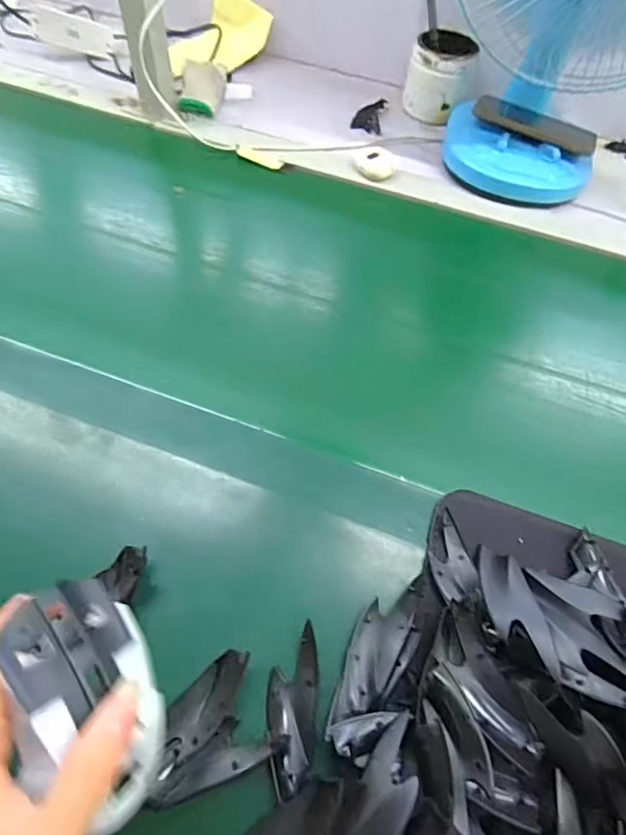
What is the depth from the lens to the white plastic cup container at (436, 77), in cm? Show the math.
Edge pixels: (440, 28), (440, 125)
Actual size across the line of sight ~ 14.3 cm
Size in pixels = 125 - 28 = 97 px
Focal length ~ 480 px
Depth = focal length * actual size / size in pixels = 480 * 14.3 / 97 = 70.8 cm
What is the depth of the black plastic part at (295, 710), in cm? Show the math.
Edge pixels: (305, 622), (295, 794)
Actual size across the line of sight ~ 11.6 cm
Size in pixels = sqrt((305 - 295)**2 + (794 - 622)**2) = 172 px
Depth = focal length * actual size / size in pixels = 480 * 11.6 / 172 = 32.4 cm
